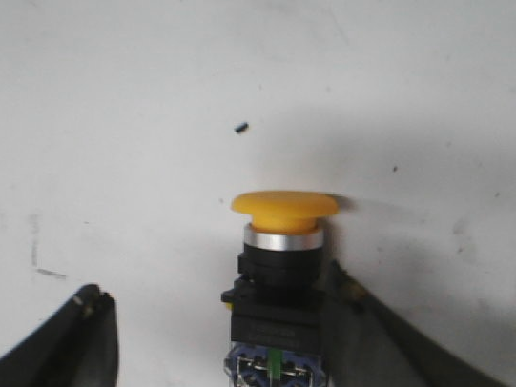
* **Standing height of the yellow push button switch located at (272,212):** 3 centimeters.
